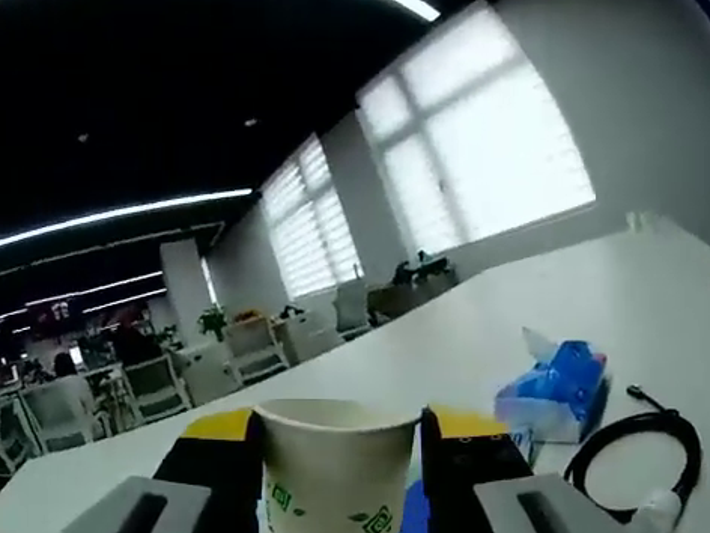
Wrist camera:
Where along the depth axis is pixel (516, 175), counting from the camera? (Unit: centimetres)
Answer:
About 200.4 cm.
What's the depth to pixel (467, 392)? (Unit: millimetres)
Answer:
Roughly 436 mm from the viewpoint.
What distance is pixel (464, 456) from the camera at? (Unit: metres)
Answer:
That's 0.071 m.
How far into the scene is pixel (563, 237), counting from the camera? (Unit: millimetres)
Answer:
Around 1823 mm.
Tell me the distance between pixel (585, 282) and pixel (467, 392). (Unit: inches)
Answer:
It's about 22.0 in.
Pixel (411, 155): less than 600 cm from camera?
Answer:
yes
